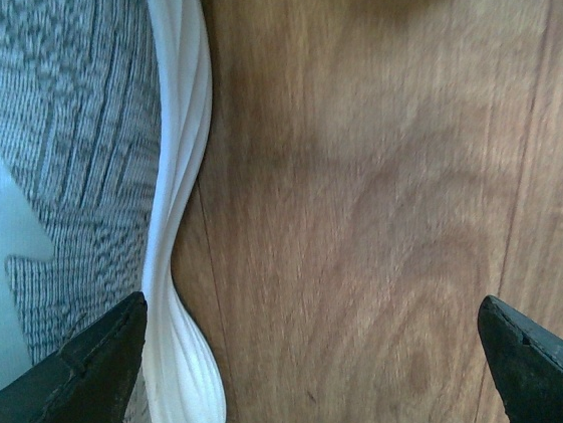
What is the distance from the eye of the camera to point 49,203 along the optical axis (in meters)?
0.085

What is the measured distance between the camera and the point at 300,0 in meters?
0.115

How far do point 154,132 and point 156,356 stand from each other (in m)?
0.076

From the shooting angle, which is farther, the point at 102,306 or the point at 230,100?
the point at 230,100

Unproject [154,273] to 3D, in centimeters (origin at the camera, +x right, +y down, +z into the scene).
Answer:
(-4.1, 2.0, 12.9)

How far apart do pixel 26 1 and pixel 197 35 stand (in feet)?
0.156

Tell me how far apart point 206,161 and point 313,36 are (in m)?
0.055

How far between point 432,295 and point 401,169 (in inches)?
1.93

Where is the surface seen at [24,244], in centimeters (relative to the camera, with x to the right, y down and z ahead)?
(-5.3, 0.7, 8.2)

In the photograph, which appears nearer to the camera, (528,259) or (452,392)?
(528,259)

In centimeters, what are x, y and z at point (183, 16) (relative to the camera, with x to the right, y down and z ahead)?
(-2.7, -5.3, 10.8)

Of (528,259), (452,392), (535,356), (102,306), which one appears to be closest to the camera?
(535,356)

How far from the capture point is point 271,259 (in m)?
0.152

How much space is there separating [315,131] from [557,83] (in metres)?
0.068

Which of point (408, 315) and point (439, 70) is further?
point (408, 315)

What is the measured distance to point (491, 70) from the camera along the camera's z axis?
0.363 ft

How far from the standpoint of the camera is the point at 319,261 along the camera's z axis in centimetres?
14.8

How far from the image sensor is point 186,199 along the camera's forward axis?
0.138 metres

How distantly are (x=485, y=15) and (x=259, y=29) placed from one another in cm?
6.2

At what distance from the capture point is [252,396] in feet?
0.609

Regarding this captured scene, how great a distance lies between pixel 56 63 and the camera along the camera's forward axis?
0.080 meters

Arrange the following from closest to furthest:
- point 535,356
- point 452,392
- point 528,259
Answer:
point 535,356, point 528,259, point 452,392

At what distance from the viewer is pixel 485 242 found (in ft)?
0.428
